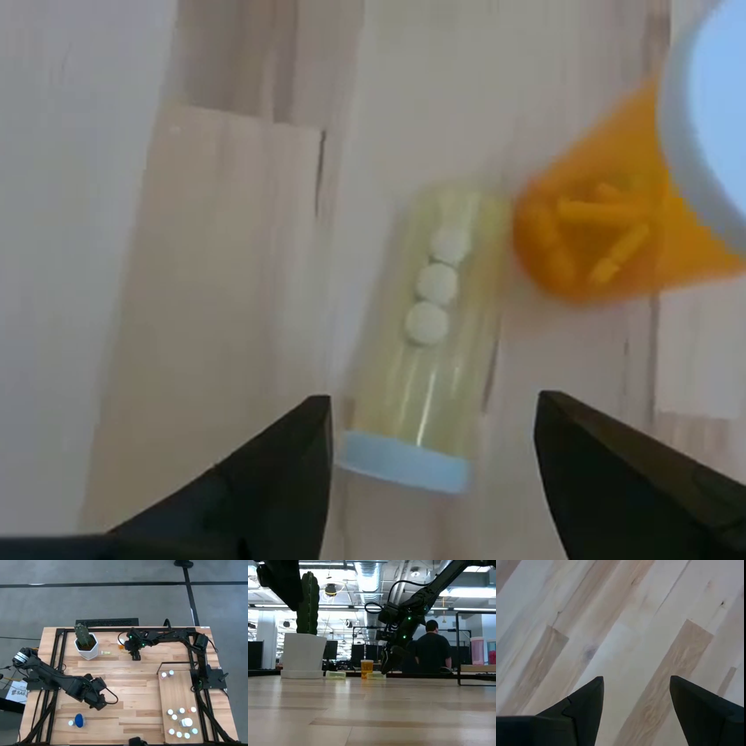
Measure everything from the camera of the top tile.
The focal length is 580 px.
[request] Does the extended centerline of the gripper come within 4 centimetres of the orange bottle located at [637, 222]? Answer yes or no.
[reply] no
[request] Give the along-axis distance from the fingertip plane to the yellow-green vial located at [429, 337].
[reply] 30 millimetres
